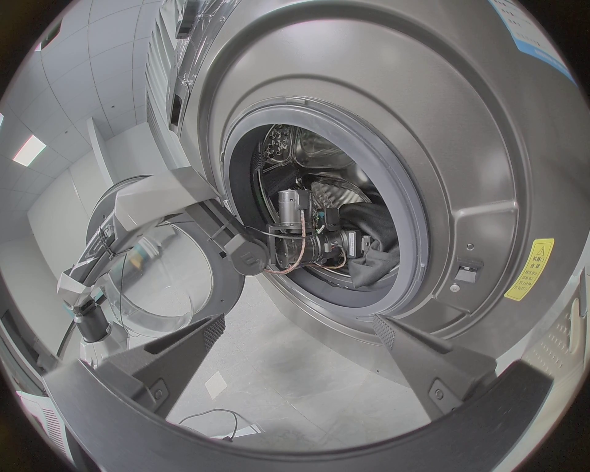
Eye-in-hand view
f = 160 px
From the viewpoint of this photo, pixel (360, 154) is 9.4 cm away.
Straight-line distance, pixel (279, 349) to pixel (360, 154): 67.5 cm.
Looking through the camera, pixel (400, 207) is about 9.6 cm away.
